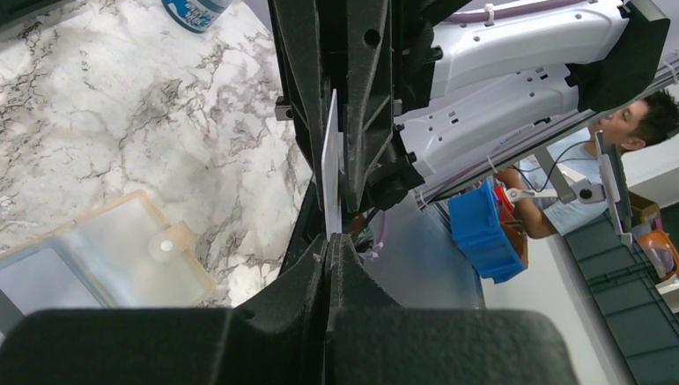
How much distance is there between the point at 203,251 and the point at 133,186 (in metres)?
0.082

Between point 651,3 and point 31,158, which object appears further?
point 651,3

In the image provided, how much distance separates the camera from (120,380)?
3.0 cm

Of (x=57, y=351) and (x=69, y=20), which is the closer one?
(x=57, y=351)

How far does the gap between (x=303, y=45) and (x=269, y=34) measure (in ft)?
1.776

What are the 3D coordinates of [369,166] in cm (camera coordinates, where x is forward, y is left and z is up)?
(20.2, -1.6, 1.4)

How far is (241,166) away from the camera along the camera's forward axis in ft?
1.473

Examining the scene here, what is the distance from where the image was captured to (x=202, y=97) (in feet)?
1.479

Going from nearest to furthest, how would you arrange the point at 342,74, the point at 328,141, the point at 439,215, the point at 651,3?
the point at 328,141, the point at 342,74, the point at 651,3, the point at 439,215

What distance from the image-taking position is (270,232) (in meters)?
0.436

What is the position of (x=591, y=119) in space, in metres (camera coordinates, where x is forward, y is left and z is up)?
(0.639, -0.432, 0.126)

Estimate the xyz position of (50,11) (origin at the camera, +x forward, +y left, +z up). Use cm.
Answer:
(30.8, 23.0, 14.5)

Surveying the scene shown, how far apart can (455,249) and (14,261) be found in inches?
33.71

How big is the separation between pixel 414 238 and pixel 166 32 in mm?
540

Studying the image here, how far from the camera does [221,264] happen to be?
360mm

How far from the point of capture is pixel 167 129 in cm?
38.5

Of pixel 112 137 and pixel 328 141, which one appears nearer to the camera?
pixel 328 141

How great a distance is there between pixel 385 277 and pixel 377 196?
0.165m

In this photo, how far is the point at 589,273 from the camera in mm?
2251

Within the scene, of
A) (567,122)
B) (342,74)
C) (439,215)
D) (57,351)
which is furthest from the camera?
(439,215)

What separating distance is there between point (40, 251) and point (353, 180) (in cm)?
20.9

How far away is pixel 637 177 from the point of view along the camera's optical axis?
8.075 ft

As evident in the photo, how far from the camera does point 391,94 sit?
220 mm
